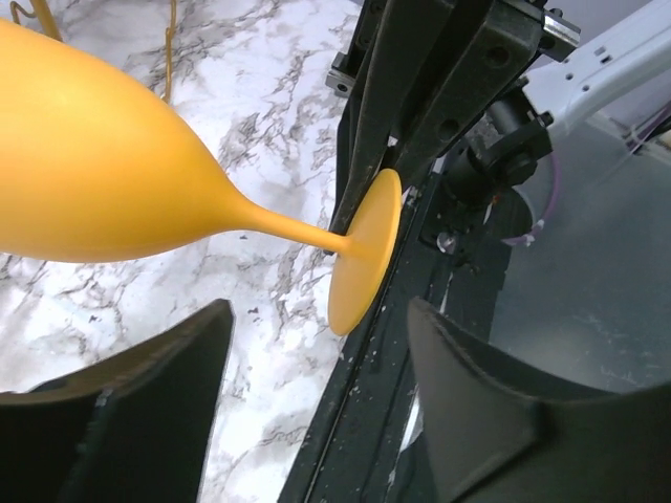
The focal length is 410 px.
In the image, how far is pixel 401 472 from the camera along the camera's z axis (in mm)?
364

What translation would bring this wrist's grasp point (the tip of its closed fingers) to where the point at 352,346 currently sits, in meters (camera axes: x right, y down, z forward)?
(0.020, 0.070, 0.256)

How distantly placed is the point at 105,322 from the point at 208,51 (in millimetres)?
360

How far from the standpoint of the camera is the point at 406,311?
1.429 feet

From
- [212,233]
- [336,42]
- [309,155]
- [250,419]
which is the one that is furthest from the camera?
[336,42]

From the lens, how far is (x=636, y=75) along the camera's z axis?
35.5 centimetres

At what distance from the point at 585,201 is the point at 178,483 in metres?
0.633

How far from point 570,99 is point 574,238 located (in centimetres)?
23.5

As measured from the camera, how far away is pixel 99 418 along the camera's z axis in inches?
2.59

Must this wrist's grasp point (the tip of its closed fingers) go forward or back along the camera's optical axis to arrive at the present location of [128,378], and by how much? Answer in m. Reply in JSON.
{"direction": "back", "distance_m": 0.070}

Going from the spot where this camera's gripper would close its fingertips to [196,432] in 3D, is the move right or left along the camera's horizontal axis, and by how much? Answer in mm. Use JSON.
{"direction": "left", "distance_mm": 32}

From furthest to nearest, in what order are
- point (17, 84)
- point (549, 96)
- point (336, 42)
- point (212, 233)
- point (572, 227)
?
point (336, 42), point (572, 227), point (549, 96), point (212, 233), point (17, 84)

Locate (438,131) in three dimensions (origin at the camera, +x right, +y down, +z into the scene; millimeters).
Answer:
(41, -52, 169)

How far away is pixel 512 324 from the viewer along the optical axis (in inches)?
18.14

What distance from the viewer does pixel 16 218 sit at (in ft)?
0.414

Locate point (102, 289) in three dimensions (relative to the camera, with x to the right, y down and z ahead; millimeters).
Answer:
(-212, 30, 366)

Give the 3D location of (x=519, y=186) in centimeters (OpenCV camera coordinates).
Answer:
(24.6, -9.6, 55.9)

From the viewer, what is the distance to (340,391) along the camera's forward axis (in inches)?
15.10

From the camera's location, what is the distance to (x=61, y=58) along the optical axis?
12.8 cm

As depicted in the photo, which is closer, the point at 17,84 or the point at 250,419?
the point at 17,84

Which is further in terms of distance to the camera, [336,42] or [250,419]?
[336,42]

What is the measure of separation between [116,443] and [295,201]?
1.305 feet

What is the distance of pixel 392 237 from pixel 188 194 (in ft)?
0.246

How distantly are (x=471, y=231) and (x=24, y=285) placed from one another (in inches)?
18.01

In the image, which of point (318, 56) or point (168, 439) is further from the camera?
point (318, 56)

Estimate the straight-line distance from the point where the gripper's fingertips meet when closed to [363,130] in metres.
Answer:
0.077

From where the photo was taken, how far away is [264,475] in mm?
338
